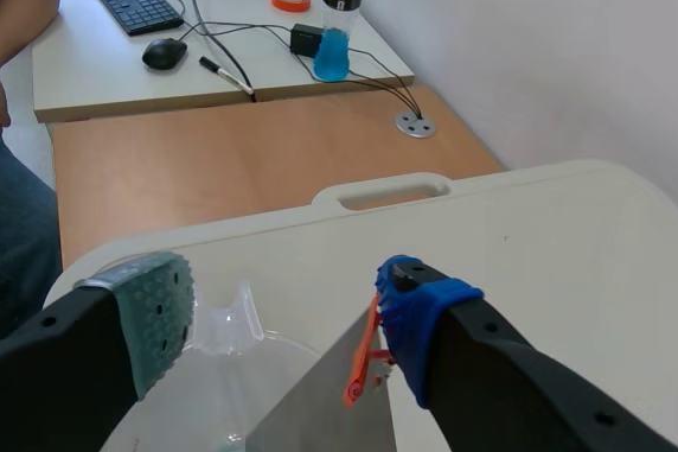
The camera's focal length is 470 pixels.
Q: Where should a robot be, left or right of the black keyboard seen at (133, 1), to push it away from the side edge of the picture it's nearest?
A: Left
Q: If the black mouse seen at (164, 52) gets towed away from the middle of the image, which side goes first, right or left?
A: Left
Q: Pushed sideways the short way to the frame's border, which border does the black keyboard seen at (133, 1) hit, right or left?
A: Left
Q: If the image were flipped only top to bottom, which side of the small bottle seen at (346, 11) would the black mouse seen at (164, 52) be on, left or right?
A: Left
